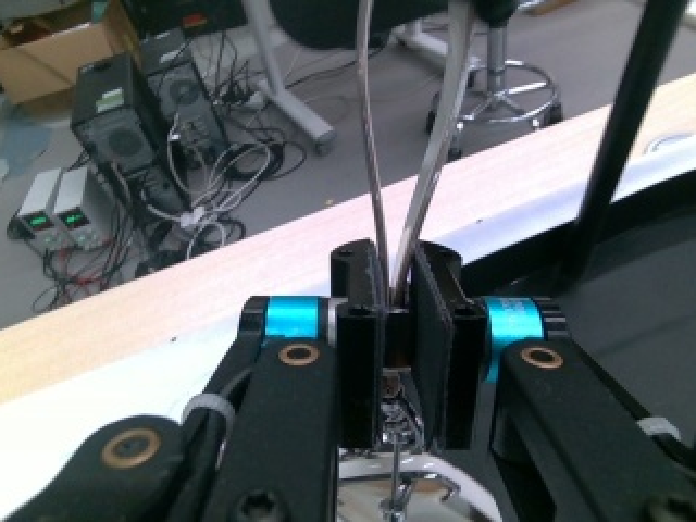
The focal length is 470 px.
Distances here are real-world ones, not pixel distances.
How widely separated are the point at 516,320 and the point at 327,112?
1728 mm

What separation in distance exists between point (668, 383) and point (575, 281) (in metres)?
0.064

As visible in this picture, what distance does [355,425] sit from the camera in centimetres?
8.5

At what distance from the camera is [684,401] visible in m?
0.202

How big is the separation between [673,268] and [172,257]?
127.0cm

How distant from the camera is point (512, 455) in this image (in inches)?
2.91

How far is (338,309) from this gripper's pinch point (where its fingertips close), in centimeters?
3.2

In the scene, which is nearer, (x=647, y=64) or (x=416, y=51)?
(x=647, y=64)

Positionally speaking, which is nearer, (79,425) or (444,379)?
(444,379)

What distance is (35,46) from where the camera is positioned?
1901 millimetres

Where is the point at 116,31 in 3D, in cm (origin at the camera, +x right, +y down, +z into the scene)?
(-101.0, -100.1, 204.2)

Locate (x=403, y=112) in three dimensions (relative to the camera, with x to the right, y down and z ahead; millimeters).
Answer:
(191, -513, 1626)

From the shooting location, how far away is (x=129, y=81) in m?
1.280

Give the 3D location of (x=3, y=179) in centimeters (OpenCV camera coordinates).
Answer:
(-139.6, -33.0, 189.1)

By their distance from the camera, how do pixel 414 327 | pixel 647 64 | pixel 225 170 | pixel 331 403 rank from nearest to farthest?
pixel 331 403 < pixel 414 327 < pixel 647 64 < pixel 225 170

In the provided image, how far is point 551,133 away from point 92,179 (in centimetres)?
148.4

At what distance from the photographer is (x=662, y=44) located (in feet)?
0.505

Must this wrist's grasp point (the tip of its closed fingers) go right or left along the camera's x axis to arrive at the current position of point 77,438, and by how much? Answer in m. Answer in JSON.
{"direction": "left", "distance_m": 0.149}

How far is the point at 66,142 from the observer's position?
200.0cm

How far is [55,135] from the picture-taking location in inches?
80.95

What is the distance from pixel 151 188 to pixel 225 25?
1.454 metres

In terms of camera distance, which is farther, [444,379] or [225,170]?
[225,170]

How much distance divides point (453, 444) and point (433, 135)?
0.194 ft

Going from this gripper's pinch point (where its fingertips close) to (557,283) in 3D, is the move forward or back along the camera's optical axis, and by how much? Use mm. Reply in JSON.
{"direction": "forward", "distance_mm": 137}

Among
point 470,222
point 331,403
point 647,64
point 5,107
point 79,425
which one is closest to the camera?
point 331,403

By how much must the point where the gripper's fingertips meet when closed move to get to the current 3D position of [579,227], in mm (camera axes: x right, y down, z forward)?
(102, -24, 113)

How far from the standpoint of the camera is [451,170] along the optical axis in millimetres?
362
